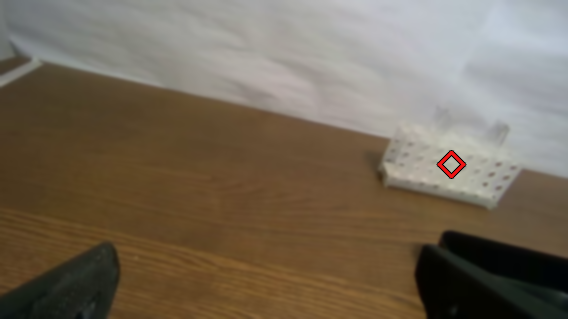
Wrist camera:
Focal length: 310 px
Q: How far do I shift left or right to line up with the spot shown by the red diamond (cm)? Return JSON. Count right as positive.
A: {"right_cm": 25.0}
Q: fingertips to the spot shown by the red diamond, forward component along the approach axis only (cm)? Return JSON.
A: {"estimate_cm": 33.2}
